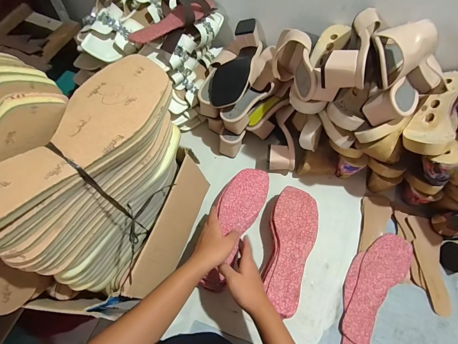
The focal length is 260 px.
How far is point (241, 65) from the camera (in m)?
0.58
